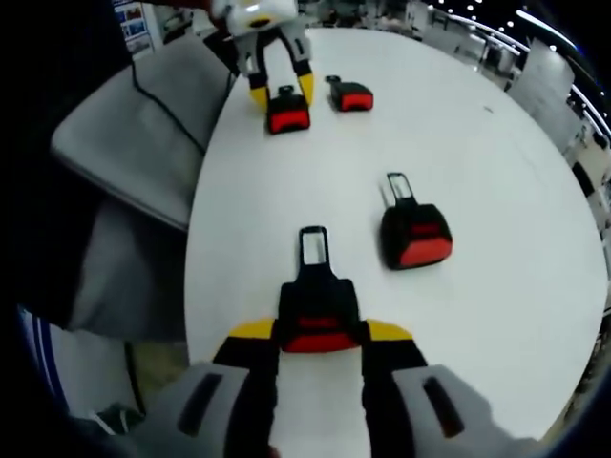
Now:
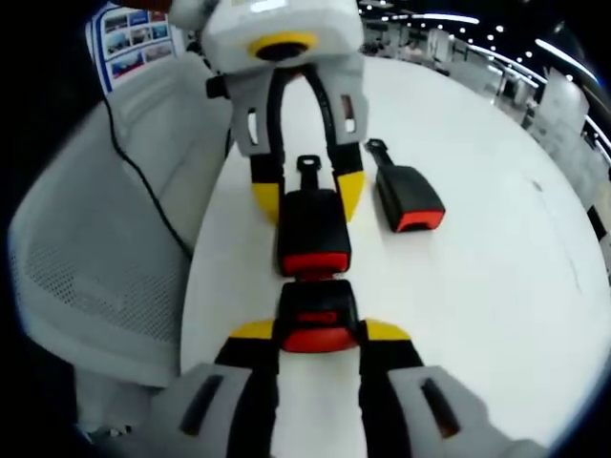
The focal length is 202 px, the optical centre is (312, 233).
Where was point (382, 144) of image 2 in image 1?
[337, 77]
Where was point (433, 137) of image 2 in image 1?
[385, 75]
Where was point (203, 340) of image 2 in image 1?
[215, 174]
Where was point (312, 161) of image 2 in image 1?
[288, 88]
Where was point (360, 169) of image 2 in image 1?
[310, 72]
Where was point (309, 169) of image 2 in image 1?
[286, 91]
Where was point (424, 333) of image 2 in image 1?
[368, 154]
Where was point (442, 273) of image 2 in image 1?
[379, 129]
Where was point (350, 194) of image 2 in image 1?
[309, 87]
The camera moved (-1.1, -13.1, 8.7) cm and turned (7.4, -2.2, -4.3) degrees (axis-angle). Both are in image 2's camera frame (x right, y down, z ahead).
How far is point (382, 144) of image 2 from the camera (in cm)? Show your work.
Same point in image 1: (337, 77)
Lens distortion: too large to triangulate
Estimated depth ≈ 24.5 cm
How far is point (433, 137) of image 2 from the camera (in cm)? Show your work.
Same point in image 1: (385, 75)
Lens distortion: too large to triangulate
Estimated depth ≈ 28.0 cm
